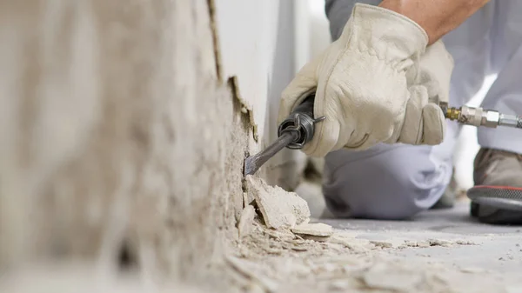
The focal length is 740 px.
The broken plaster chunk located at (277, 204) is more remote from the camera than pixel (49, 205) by 28 cm.
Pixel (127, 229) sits 51 cm from the camera.
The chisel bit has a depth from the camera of 83 cm.
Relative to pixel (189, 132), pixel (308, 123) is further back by 29 cm.
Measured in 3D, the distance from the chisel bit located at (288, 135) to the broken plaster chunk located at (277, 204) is 9 cm.
